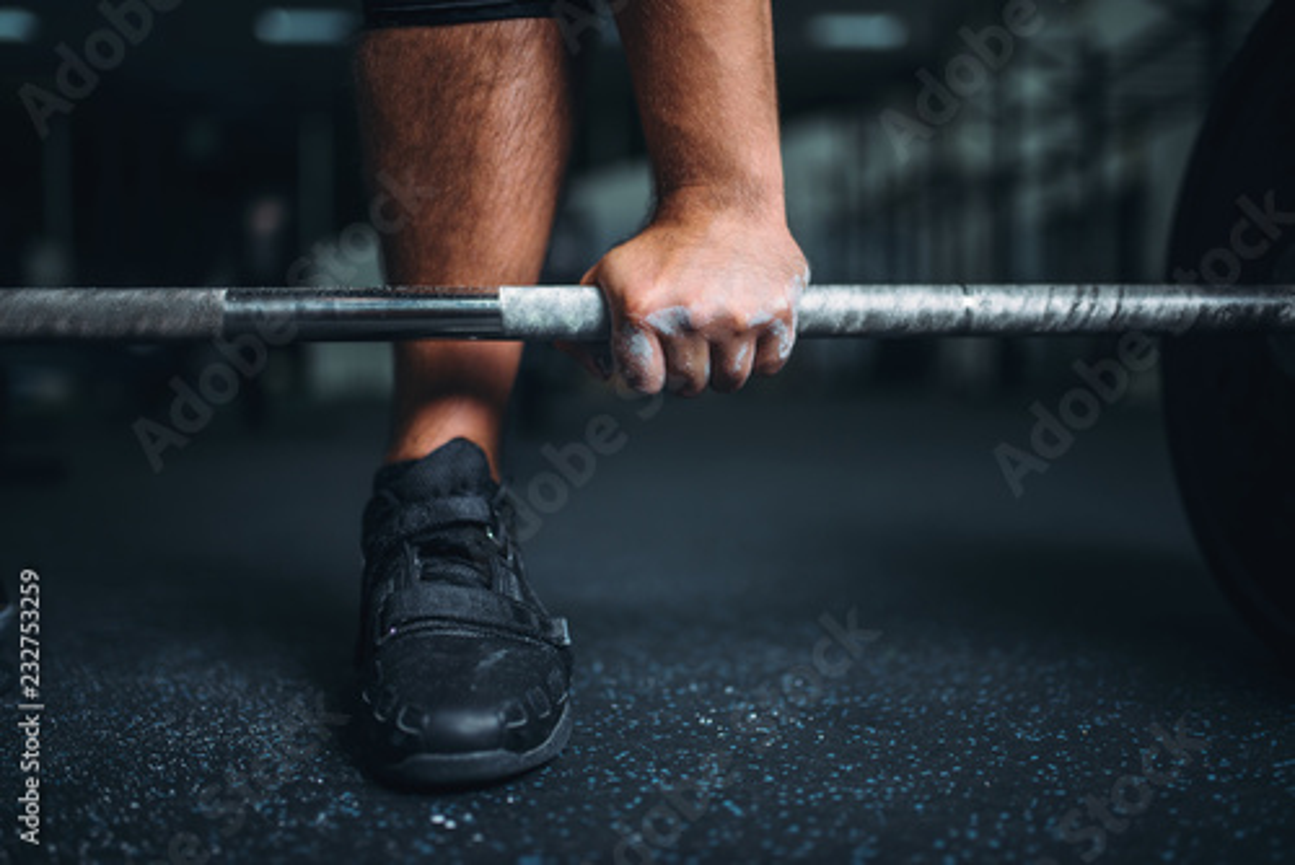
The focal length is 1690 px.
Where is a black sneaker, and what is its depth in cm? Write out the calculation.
Pixel: (454, 630)
Opposite edges: (431, 454), (475, 783)
Apparent size = √((475 − 431)² + (783 − 454)²) = 332 px
True size ≈ 17.5 cm
Distance = focal length × true size / apparent size = 1690 × 17.5 / 332 = 89.1 cm
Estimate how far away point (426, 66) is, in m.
1.020
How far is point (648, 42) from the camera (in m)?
0.949
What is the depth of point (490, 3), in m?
1.009
